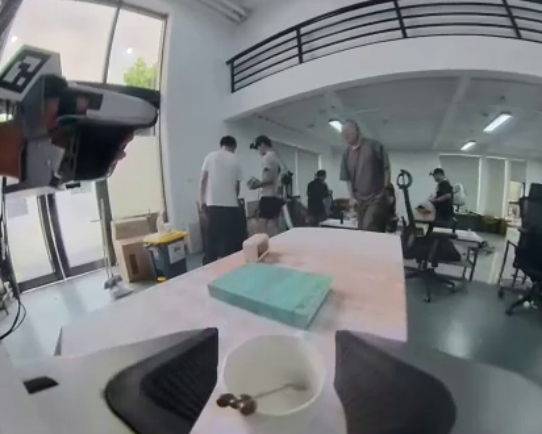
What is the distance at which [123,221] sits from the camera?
7.434ft

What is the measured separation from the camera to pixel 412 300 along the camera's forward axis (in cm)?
151.6

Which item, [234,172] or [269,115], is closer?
[234,172]

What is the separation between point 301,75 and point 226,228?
240.4 centimetres

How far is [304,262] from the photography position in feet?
2.09

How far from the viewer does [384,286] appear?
44.7 cm

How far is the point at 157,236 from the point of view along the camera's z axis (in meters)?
2.00

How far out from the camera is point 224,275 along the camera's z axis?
1.576ft

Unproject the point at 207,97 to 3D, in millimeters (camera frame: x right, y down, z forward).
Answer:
(-1188, -2261, 3399)

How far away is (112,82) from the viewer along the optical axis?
8.122 ft

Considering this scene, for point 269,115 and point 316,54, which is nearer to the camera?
point 316,54

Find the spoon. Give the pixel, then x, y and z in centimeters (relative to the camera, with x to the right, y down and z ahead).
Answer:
(249, 401), at (-1.5, 12.8, 10.4)

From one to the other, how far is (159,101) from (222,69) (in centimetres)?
149.0

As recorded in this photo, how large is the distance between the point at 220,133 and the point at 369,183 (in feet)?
9.60

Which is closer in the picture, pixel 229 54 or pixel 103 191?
pixel 103 191

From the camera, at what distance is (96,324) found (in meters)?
0.30

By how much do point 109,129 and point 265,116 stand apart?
15.549 feet

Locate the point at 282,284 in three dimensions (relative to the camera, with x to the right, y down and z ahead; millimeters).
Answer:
(25, 151, 424)
